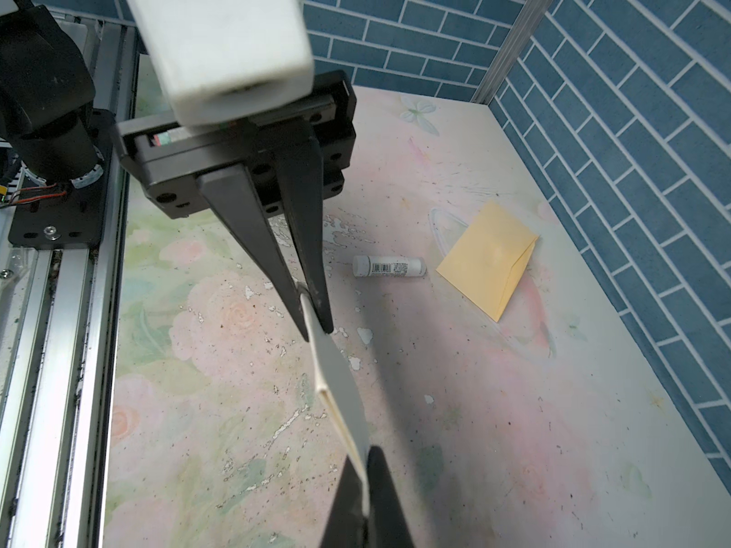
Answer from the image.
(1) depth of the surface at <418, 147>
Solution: 596 mm.
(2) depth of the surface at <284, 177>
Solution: 131 mm.
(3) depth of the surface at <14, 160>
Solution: 339 mm.
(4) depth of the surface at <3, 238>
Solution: 306 mm.
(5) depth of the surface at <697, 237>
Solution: 459 mm.
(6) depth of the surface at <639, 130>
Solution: 520 mm.
